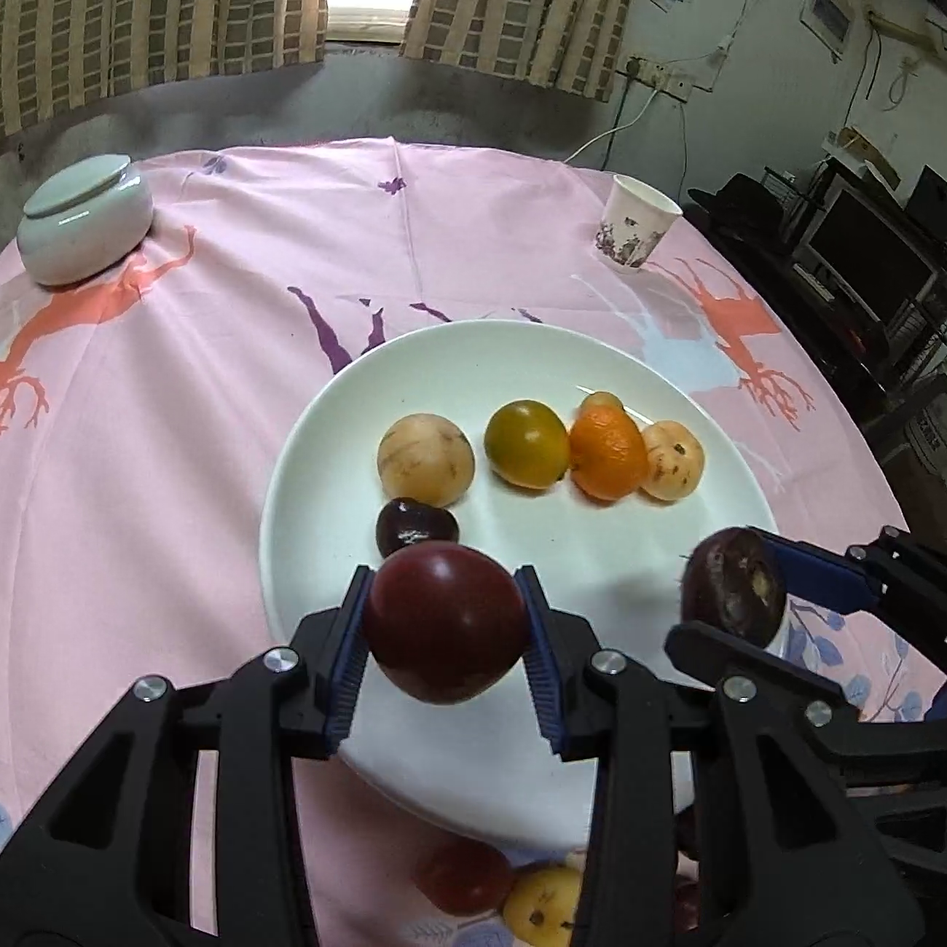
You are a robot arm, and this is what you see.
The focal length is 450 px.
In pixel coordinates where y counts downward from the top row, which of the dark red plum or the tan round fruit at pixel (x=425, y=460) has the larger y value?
the dark red plum
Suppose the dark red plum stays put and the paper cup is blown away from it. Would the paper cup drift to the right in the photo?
yes
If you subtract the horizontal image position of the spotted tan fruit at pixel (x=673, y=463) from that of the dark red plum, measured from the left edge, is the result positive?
no
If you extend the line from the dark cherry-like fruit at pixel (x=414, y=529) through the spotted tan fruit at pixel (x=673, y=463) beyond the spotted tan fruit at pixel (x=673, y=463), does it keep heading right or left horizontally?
right
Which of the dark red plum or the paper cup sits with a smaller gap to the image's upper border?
the paper cup
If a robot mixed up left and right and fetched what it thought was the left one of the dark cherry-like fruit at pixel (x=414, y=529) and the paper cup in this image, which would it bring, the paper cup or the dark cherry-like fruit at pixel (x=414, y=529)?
the paper cup
